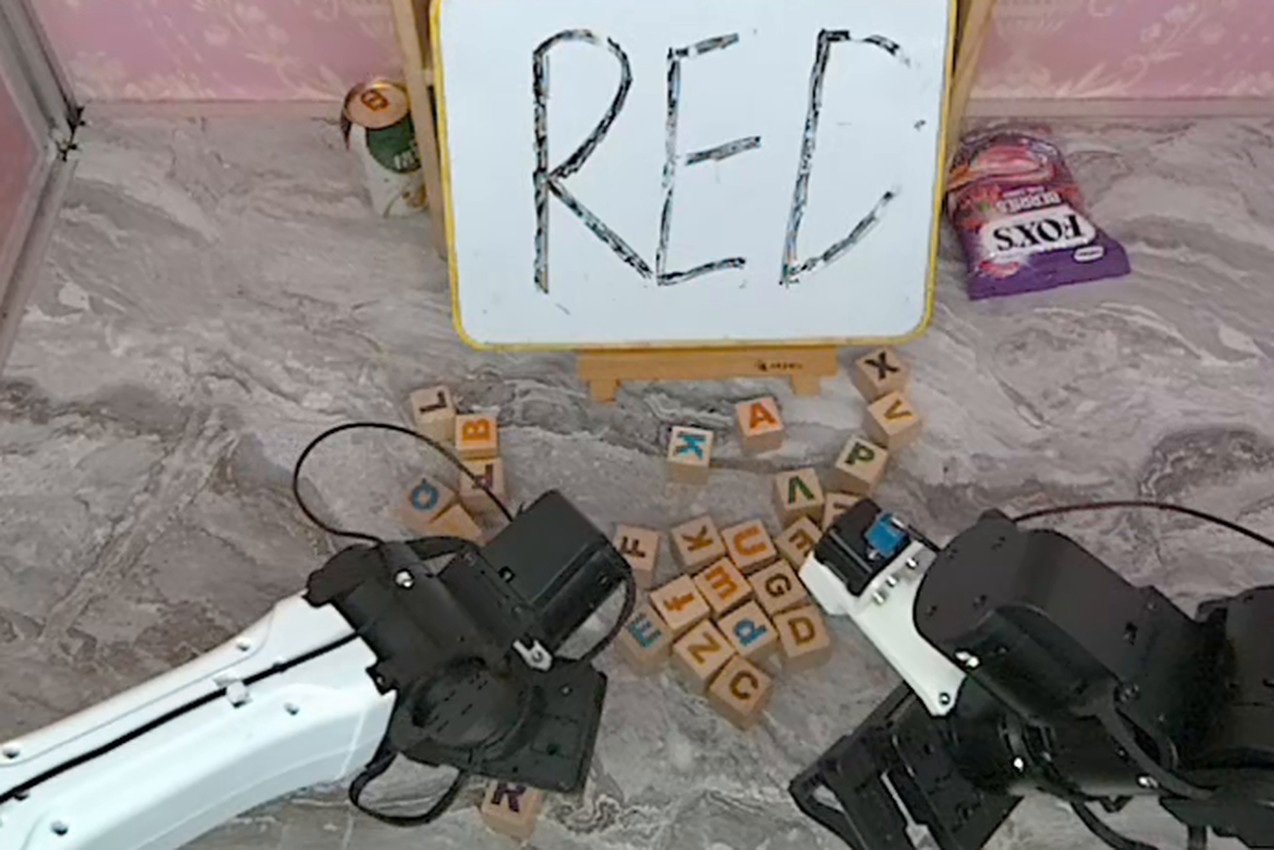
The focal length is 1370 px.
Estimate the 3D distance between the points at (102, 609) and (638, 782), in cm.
38.7
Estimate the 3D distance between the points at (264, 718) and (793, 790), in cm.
27.2
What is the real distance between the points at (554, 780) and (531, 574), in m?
0.147
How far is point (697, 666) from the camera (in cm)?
87.9
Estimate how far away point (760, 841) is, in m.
0.839
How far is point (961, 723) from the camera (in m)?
0.599
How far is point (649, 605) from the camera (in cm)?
90.8
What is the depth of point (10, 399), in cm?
104.6
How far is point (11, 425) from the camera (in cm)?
103.3
